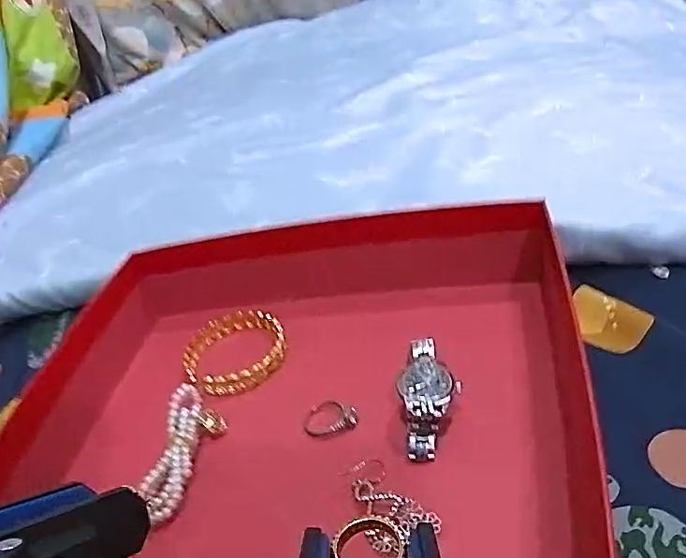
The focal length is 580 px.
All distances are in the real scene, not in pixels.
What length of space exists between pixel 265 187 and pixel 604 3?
2.384 feet

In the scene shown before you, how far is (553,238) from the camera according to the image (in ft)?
0.801

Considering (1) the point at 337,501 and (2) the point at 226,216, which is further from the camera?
(2) the point at 226,216

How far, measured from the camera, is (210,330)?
32.1 centimetres

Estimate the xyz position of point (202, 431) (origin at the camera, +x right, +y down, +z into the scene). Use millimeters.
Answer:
(-66, 69, 259)

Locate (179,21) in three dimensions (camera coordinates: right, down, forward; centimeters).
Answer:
(-32.5, -53.3, 105.9)

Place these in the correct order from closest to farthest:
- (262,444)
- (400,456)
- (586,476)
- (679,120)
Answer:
(586,476)
(400,456)
(262,444)
(679,120)

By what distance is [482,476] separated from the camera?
0.671ft

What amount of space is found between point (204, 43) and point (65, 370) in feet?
3.247

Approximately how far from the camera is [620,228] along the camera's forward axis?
0.927ft

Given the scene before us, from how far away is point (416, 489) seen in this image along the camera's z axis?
0.679 ft

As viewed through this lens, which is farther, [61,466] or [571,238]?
[571,238]

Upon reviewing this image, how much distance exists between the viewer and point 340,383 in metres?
0.268

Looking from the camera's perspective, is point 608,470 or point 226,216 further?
point 226,216

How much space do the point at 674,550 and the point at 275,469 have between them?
159 mm

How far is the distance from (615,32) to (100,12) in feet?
2.993

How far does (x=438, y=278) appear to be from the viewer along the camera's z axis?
1.011 feet

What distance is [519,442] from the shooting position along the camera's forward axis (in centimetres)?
21.3

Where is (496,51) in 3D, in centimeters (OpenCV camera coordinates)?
(17.7, -28.0, 64.6)

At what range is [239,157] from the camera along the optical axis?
1.550 feet

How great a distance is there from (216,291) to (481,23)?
2.173 feet

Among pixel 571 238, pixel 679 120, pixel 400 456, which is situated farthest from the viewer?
pixel 679 120

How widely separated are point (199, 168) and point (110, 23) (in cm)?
78.2
